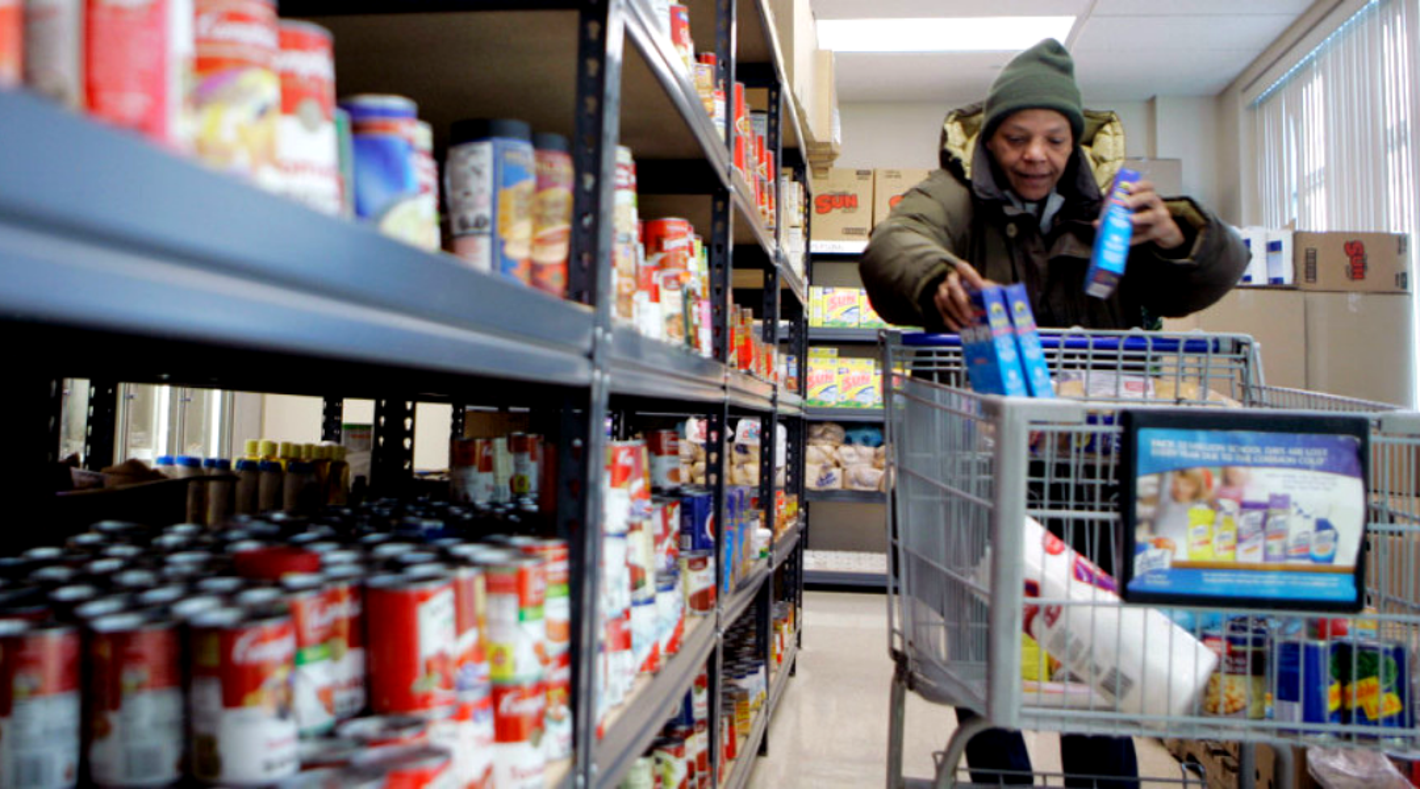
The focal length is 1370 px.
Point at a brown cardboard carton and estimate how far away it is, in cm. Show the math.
Position in the image: (1352, 262)
Edge pixels: (1293, 258), (1408, 264)
Apparent size = sqrt((1408 - 1293)^2 + (264 - 258)^2) = 115 px
Actual size: about 27.2 cm
Depth = focal length * actual size / apparent size = 1370 * 27.2 / 115 = 324.0 cm
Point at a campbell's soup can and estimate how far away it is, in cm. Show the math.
Position in the image: (308, 117)
Edge pixels: (301, 21), (316, 209)
Apparent size = sqrt((316 - 301)^2 + (209 - 21)^2) = 189 px
Actual size: about 10.9 cm
Depth = focal length * actual size / apparent size = 1370 * 10.9 / 189 = 79.0 cm
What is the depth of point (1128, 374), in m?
1.349
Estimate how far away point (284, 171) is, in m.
0.779
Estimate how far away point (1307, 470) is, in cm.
113.7
